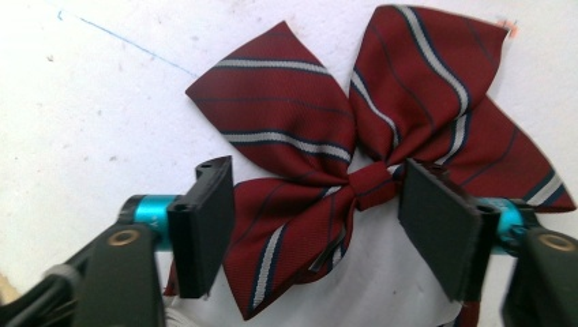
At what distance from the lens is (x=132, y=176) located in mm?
150

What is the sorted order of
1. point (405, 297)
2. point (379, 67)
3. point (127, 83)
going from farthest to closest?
point (127, 83) → point (379, 67) → point (405, 297)

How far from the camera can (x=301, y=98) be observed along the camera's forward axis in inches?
5.35

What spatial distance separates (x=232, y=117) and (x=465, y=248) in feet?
0.36

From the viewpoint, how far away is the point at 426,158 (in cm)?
12.0

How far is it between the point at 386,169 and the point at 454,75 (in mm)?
56

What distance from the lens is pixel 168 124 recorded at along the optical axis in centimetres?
15.5

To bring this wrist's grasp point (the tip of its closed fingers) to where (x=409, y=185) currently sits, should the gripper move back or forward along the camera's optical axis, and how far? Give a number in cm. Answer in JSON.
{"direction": "back", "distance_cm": 2.1}

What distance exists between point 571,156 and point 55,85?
266mm

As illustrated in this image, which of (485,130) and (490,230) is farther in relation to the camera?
(485,130)

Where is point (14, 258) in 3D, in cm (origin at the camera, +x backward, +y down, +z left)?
(-14.7, 4.7, 13.7)

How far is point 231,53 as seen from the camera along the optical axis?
6.02 inches

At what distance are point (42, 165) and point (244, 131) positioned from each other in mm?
117

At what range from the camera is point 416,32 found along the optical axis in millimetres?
137

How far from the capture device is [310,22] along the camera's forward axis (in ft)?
0.53

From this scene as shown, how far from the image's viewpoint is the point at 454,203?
0.07 m

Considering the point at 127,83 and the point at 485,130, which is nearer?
the point at 485,130

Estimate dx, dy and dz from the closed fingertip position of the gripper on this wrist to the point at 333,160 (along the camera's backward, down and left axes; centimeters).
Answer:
(-1.4, -0.9, -0.9)

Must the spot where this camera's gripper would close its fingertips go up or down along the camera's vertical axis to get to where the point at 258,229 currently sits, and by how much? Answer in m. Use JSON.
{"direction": "down", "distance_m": 0.019}

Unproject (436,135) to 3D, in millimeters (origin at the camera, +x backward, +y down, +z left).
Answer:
(-122, -11, -61)

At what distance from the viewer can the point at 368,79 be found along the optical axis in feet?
0.44

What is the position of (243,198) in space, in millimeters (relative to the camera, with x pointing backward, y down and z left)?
(-126, 15, 20)

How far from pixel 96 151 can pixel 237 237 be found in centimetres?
9.7

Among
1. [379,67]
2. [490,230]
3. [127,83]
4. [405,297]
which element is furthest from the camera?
[127,83]

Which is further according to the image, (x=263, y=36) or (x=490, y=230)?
(x=263, y=36)

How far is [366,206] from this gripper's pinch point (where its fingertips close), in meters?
0.02

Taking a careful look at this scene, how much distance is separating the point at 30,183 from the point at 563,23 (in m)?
0.28
